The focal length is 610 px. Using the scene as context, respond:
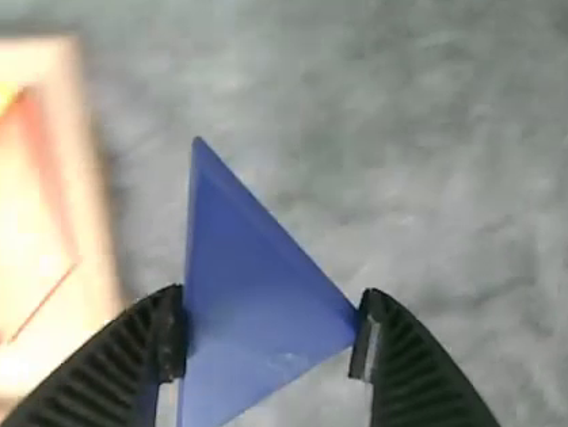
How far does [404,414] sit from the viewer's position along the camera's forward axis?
9.4 cm

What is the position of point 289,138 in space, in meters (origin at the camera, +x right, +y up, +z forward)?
(0.001, 0.019, 0.158)

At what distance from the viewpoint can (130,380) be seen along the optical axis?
0.320 feet

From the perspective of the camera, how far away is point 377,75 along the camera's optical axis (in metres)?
0.15

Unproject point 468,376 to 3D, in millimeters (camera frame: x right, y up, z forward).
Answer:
(54, -48, 186)

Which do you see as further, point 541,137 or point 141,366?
point 541,137

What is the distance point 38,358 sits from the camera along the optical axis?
18.3 cm

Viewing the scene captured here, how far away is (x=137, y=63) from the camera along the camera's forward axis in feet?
0.49

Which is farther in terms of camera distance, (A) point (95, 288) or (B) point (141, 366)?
(A) point (95, 288)

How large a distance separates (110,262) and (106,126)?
0.04 m

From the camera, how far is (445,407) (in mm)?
95

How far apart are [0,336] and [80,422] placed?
10.5 centimetres

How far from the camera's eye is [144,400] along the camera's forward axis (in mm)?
96

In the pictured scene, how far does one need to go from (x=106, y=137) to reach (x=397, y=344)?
0.09 meters

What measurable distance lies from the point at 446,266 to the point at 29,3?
4.98 inches

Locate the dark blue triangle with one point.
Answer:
(256, 308)

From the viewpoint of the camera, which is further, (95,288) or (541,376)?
(541,376)

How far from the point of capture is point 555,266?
171 millimetres
